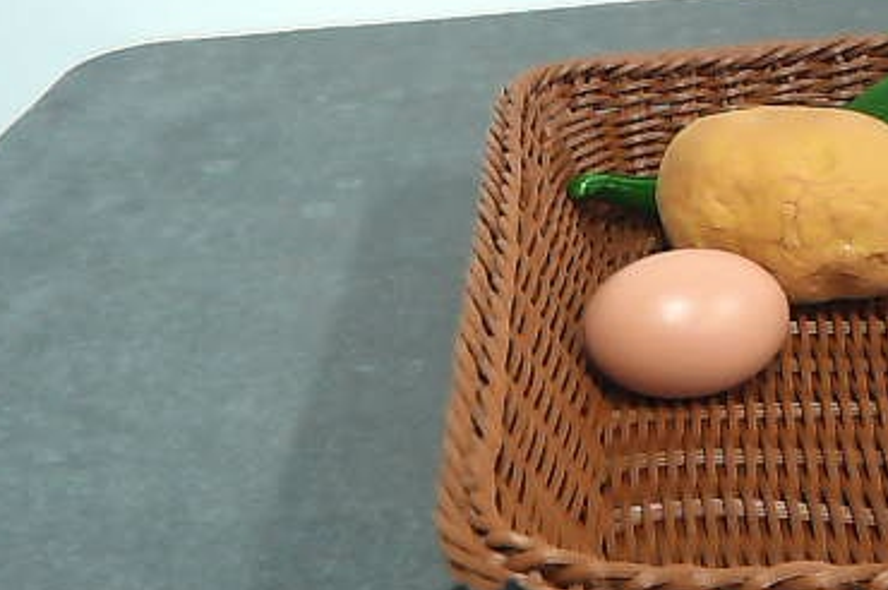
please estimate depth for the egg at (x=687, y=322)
303 millimeters
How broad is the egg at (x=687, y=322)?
59 millimeters
